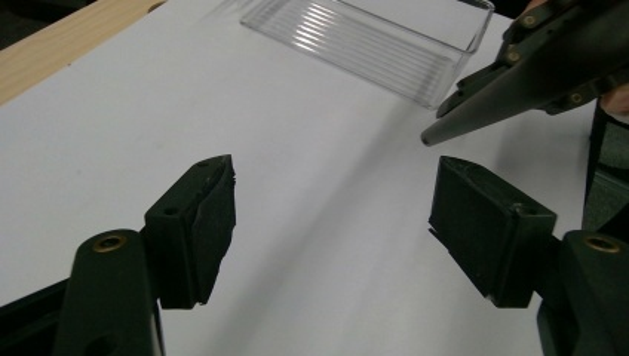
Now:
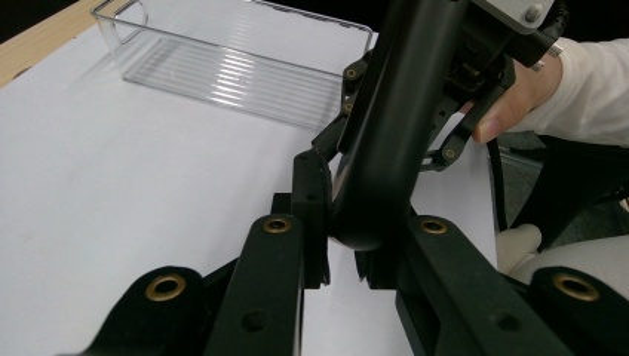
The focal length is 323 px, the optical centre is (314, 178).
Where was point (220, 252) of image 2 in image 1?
[312, 194]
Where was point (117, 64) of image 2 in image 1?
[238, 7]
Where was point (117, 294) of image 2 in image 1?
hidden
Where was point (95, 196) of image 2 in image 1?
[211, 123]
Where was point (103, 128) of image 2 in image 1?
[221, 65]
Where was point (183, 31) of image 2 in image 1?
out of view
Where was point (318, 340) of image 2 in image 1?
[390, 288]
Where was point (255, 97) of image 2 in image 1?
[359, 58]
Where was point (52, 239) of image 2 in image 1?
[176, 152]
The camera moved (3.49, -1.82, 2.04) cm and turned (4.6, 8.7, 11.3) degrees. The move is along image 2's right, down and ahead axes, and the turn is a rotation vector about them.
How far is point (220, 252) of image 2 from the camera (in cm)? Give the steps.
Same point in image 1: (312, 194)
Lens distortion: small
Corrected for the turn = (312, 194) rotated by (-4.6, -8.7, -11.3) degrees = (268, 225)
Parallax in x = 268 − 220 = 48 px
Pixels from centre = 268 − 314 = -46 px
Depth = (focal length × move right − pixels from centre × move ahead) / parallax = (323 × 3.49 − (-46) × 2.04) / 48 = (1127.27 − (-93.84)) / 48 = 1221.11 / 48 = 25.4 cm
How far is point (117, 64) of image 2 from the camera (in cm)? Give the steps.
Same point in image 1: (238, 7)
Lens distortion: small
Corrected for the turn = (238, 7) rotated by (-4.6, -8.7, -11.3) degrees = (157, 53)
Parallax in x = 157 − 117 = 40 px
Pixels from centre = 157 − 314 = -157 px
Depth = (focal length × move right − pixels from centre × move ahead) / parallax = (323 × 3.49 − (-157) × 2.04) / 40 = (1127.27 − (-320.28)) / 40 = 1447.55 / 40 = 36.2 cm
